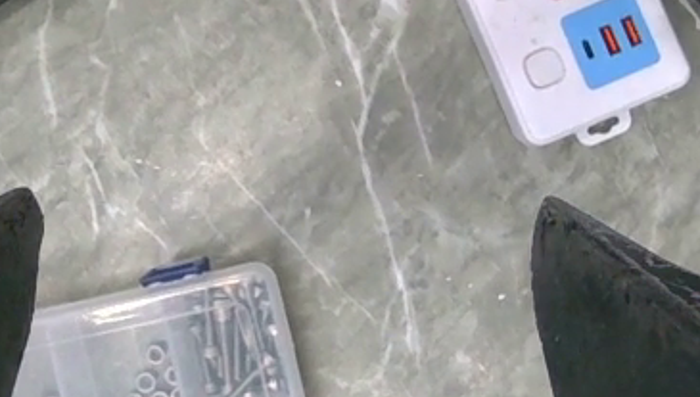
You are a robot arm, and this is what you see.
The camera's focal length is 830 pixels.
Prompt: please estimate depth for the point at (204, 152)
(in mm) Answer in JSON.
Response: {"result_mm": 392}

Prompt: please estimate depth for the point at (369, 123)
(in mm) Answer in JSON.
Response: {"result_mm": 391}

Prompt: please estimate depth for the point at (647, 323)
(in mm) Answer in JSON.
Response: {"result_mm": 99}

